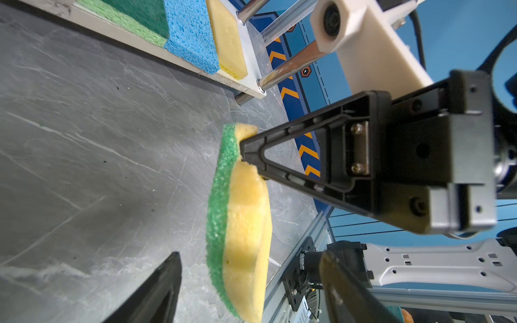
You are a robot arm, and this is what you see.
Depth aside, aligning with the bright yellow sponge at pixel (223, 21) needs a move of 4.1 cm to the left and 14.1 cm up.
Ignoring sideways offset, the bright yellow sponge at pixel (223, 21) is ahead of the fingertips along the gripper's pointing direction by 29.4 cm.
